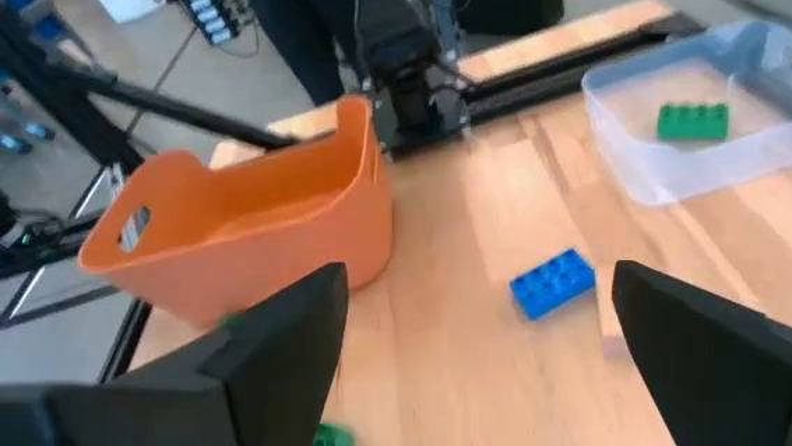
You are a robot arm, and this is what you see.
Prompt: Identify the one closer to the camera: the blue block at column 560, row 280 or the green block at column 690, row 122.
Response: the blue block

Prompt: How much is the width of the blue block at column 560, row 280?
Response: about 0.034 m

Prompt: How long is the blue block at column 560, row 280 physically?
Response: about 0.063 m

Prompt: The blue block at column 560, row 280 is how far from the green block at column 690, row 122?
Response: about 0.225 m

